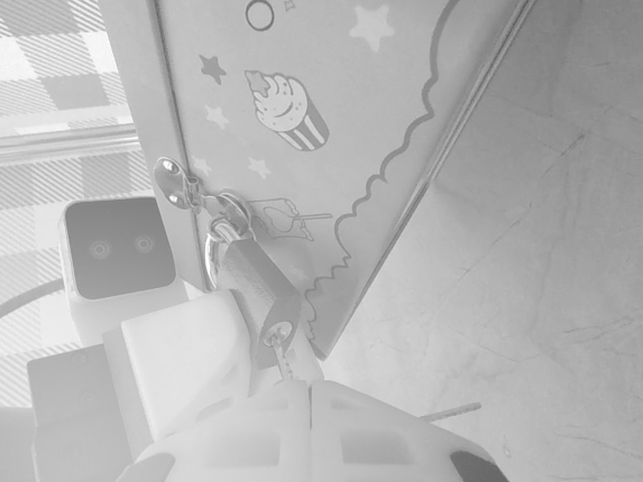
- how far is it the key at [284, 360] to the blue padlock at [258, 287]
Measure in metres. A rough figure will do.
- approx. 0.02 m
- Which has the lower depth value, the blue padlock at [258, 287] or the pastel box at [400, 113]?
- the pastel box
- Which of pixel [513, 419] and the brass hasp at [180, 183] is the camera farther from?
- pixel [513, 419]
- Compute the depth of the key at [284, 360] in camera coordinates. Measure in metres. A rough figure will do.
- approx. 0.11 m
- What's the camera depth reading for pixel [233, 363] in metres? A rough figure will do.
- approx. 0.11 m
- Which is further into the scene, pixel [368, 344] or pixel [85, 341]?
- pixel [368, 344]
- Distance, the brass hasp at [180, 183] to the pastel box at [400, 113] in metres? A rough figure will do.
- approx. 0.08 m
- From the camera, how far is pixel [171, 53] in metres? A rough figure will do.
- approx. 0.09 m
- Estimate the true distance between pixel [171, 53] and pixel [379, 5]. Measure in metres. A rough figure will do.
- approx. 0.05 m
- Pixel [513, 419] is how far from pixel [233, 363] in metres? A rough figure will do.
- approx. 0.17 m
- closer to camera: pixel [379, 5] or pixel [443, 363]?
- pixel [379, 5]
